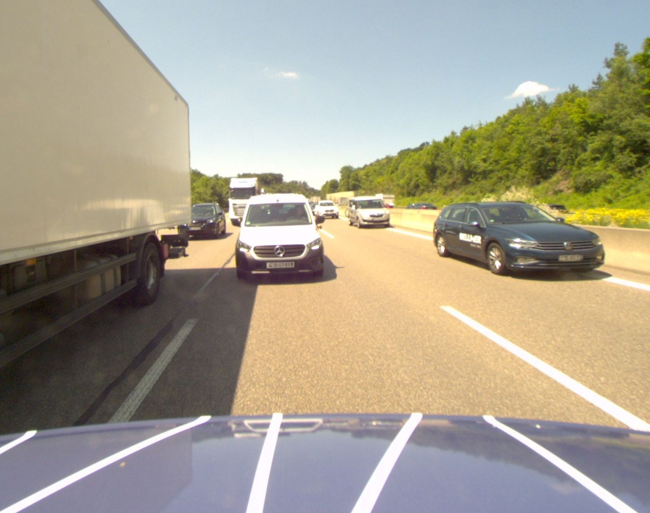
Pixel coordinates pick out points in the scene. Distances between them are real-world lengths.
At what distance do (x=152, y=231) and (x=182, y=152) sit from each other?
2689 mm

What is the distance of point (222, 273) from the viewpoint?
9966 millimetres

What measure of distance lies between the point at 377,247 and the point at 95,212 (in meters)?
11.4

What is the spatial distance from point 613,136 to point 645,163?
4.17m

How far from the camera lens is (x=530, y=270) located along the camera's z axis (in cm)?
924

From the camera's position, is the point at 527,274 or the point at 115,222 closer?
the point at 115,222

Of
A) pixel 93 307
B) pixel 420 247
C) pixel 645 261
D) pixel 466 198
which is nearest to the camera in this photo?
pixel 93 307

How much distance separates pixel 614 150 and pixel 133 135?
54.3 metres

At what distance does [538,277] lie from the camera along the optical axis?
899 centimetres

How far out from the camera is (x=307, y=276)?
9317mm

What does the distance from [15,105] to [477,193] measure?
261ft

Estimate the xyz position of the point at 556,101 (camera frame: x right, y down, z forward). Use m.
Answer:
(32.78, -22.67, 61.25)

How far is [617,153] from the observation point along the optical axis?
153ft

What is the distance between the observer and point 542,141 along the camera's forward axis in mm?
56503

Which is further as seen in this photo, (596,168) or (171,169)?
(596,168)

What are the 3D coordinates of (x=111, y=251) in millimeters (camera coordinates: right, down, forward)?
(-2551, -55, 4635)

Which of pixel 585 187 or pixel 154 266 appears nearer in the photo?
pixel 154 266

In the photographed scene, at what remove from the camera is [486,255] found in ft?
29.3

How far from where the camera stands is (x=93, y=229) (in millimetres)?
4137

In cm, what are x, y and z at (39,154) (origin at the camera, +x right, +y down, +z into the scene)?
(-243, -86, 315)

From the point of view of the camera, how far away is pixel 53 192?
3.34m

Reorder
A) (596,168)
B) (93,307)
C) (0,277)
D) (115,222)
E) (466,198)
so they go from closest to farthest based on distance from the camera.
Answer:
(0,277) < (93,307) < (115,222) < (596,168) < (466,198)

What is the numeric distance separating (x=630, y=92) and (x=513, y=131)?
27.5 m
